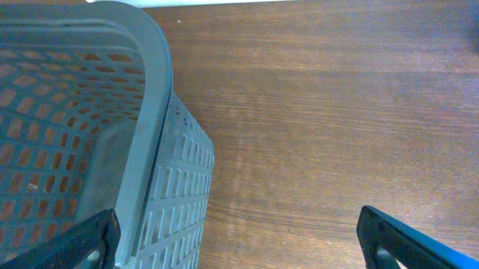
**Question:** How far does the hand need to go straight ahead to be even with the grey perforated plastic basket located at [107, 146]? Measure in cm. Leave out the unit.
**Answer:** 32.5

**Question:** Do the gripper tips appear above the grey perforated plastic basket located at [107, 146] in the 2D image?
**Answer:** no

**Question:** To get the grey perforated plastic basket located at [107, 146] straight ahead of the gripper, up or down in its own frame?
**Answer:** down

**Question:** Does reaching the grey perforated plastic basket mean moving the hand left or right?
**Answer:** left

